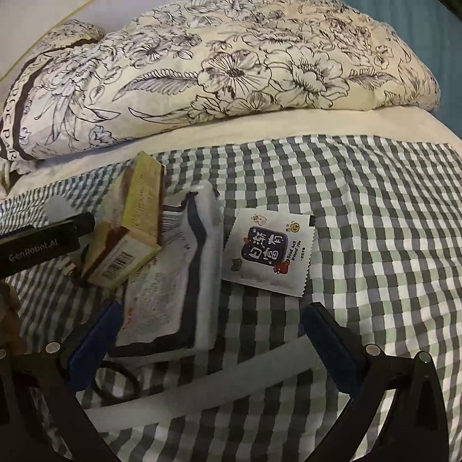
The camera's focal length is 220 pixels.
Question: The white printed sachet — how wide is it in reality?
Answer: 6.4 cm

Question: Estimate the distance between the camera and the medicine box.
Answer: 12.5 cm

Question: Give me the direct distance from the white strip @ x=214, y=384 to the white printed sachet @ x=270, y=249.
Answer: 9.9 cm

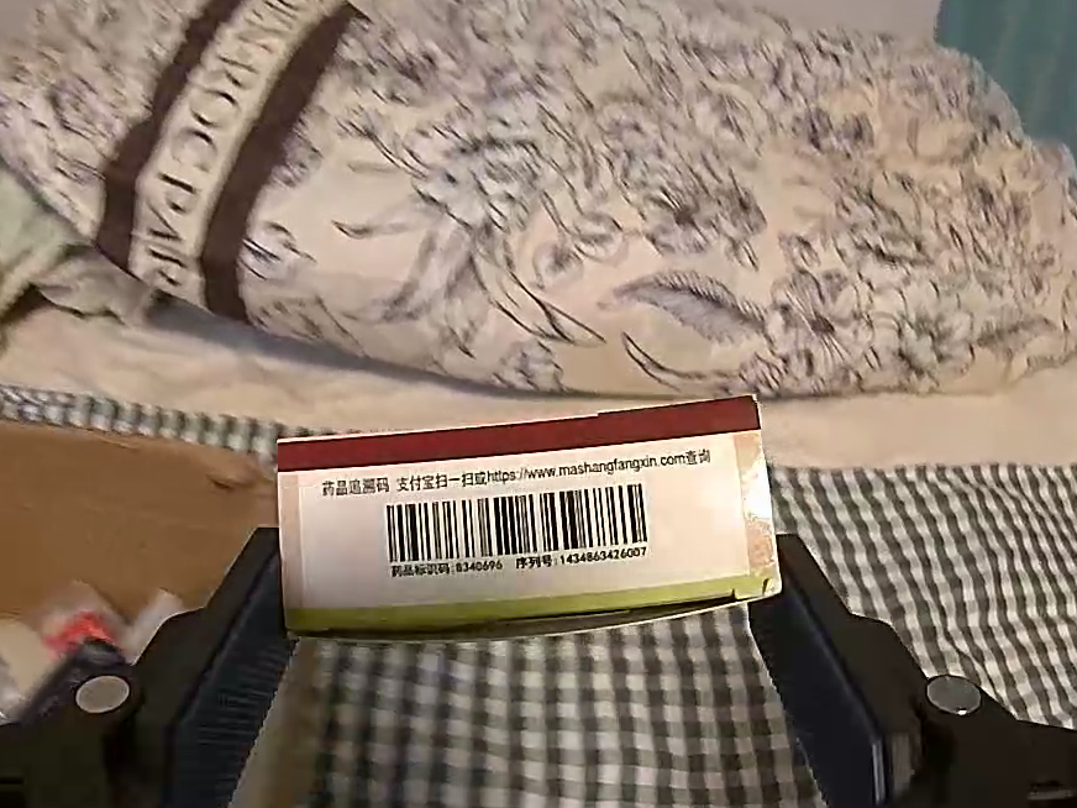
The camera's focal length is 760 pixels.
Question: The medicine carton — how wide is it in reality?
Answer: 2.9 cm

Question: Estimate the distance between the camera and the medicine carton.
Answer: 10.4 cm

